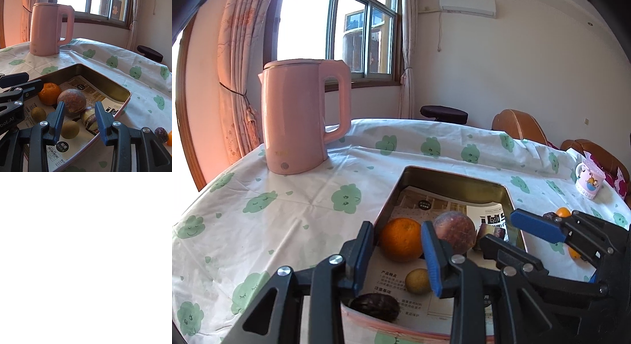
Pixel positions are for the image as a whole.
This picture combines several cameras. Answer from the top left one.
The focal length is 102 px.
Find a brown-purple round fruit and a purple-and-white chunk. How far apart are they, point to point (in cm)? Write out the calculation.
Brown-purple round fruit: pixel (72, 102), depth ≈ 15.2 cm
Purple-and-white chunk: pixel (89, 119), depth ≈ 14.0 cm
Offset across the image ≈ 3.5 cm
Depth offset = 15.2 − 14.0 = 1.2 cm
Straight-line distance = √(offset across the image² + depth offset²) = √(3.5² + 1.2²) = 3.7 cm
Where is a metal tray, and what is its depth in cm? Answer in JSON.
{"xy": [104, 84], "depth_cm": 22.2}
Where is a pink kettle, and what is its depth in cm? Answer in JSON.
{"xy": [51, 29], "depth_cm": 34.5}
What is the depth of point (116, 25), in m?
1.61
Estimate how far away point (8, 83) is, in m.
0.12
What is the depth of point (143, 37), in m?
1.90
